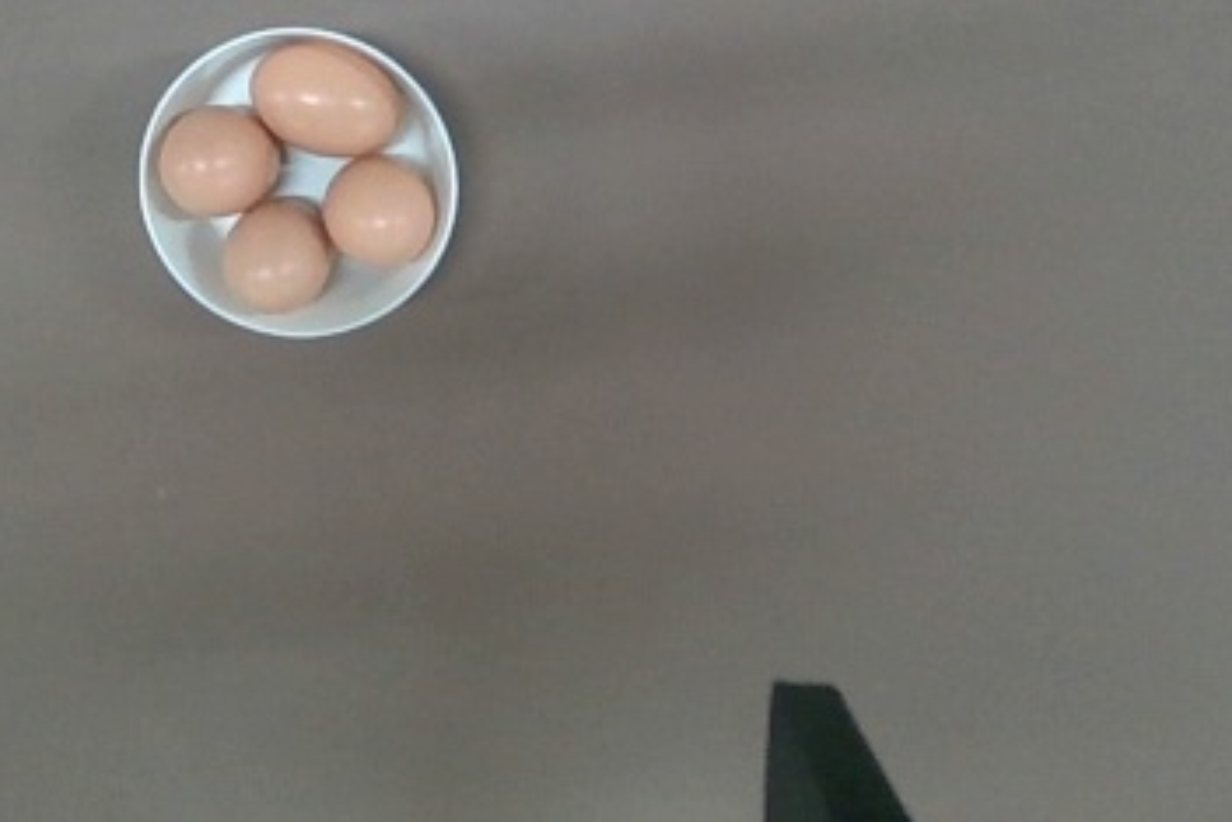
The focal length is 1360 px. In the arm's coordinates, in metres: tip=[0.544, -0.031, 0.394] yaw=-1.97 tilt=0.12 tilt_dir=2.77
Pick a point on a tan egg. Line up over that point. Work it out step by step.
Tan egg: at (327, 99)
Spot straight below the gripper: (429, 151)
Error right in the picture ≈ -0.037 m
Error up in the picture ≈ 0.024 m
Picture right, in the arm's axes = (cos(yaw), sin(yaw)) = (cos(-1.97), sin(-1.97)) = (-0.389, -0.921)
Picture up, in the arm's axes = (-sin(yaw), cos(yaw)) = (0.921, -0.389)
Move = error right · picture right + error up · picture up = -0.037 · (-0.389, -0.921) + 0.024 · (0.921, -0.389) = (0.036, 0.025) m
Target = tip + move = (0.544, -0.031) + (0.036, 0.025) = (0.580, -0.006) m
Length of the move = √(0.036² + 0.025²) = 0.044 m
Lined up before moving (within 0.02 m)? 0.044 ≥ 0.02, so no
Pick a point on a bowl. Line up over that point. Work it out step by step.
Bowl: at (365, 292)
Spot straight below the gripper: (429, 151)
Error right in the picture ≈ -0.026 m
Error up in the picture ≈ -0.052 m
Picture right, in the arm's axes = (cos(yaw), sin(yaw)) = (cos(-1.97), sin(-1.97)) = (-0.389, -0.921)
Picture up, in the arm's axes = (-sin(yaw), cos(yaw)) = (0.921, -0.389)
Move = error right · picture right + error up · picture up = -0.026 · (-0.389, -0.921) + (-0.052) · (0.921, -0.389) = (-0.038, 0.044) m
Target = tip + move = (0.544, -0.031) + (-0.038, 0.044) = (0.506, 0.013) m
Length of the move = √((-0.038)² + 0.044²) = 0.058 m
Lined up before moving (within 0.02 m)? 0.058 ≥ 0.02, so no
